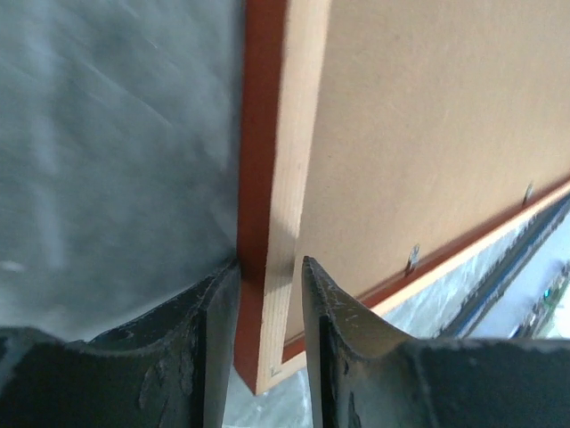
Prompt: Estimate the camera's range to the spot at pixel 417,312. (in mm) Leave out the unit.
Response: 332

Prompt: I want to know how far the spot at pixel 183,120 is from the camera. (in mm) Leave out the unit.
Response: 108

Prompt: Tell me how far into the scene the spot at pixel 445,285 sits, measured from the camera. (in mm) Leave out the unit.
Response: 348

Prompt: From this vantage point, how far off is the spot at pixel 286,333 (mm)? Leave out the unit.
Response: 176

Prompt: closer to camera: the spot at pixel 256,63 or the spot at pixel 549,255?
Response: spot at pixel 256,63

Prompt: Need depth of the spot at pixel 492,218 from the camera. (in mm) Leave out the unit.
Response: 309

